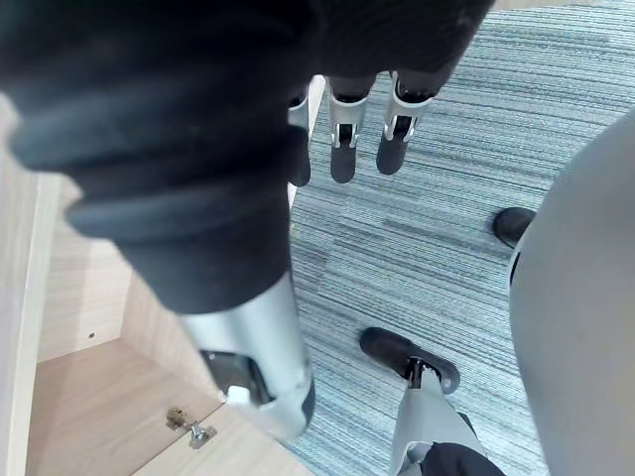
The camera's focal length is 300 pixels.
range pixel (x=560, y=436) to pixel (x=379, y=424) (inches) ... 21.9
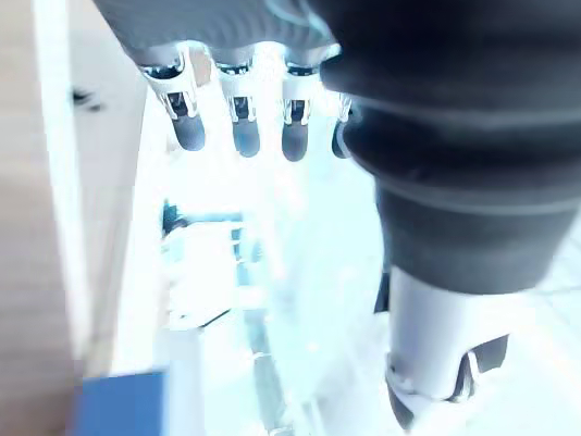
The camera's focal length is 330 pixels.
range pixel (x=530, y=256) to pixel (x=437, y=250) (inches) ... 1.1
